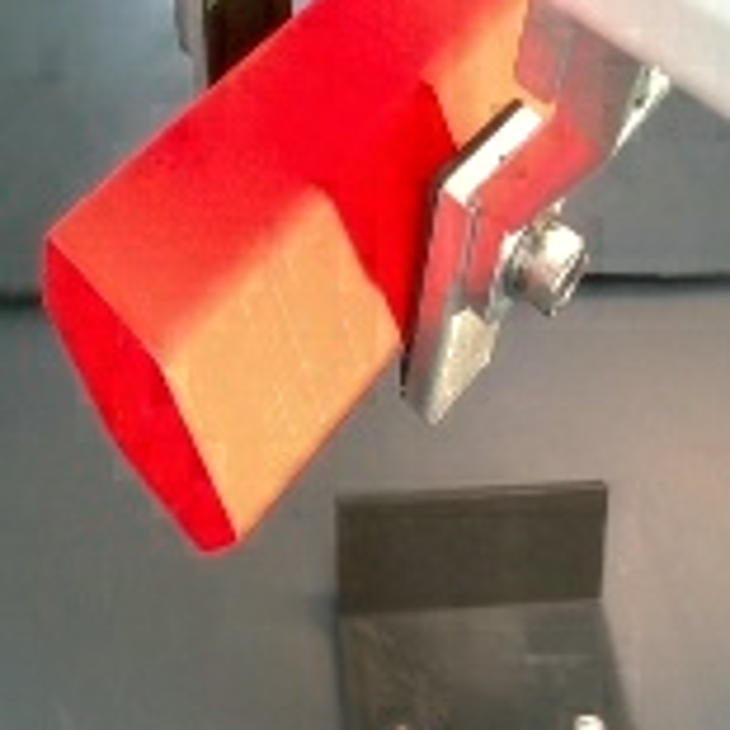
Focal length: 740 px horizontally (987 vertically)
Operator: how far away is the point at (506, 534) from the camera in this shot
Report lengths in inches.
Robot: 12.8in
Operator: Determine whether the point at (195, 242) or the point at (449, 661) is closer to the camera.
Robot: The point at (195, 242)
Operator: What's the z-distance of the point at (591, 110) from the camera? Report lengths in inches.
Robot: 4.3in
